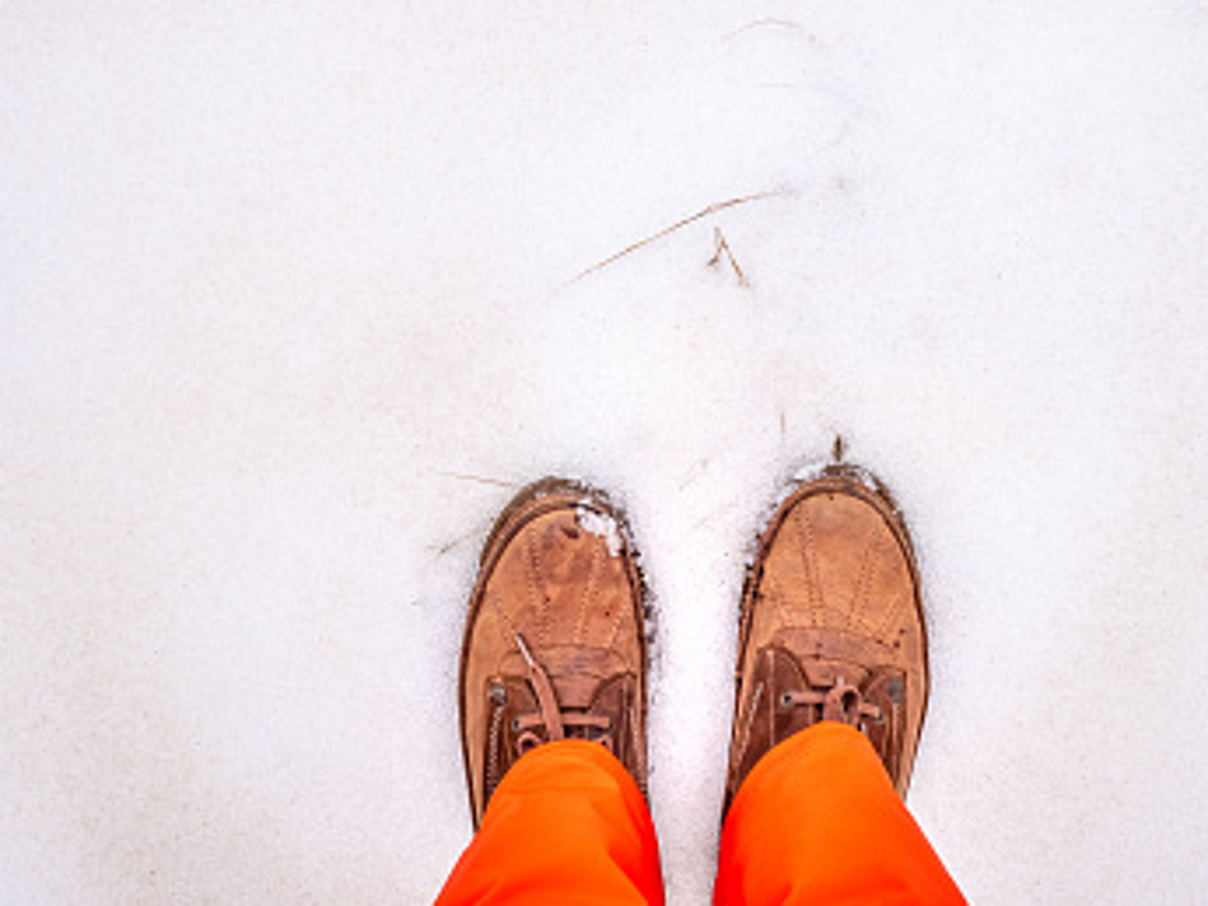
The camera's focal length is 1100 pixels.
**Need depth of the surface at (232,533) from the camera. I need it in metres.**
About 0.645m.

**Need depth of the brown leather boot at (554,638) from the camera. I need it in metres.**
About 0.643m.

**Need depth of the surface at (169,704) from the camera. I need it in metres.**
About 0.645m.

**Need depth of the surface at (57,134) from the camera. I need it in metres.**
About 0.646m.

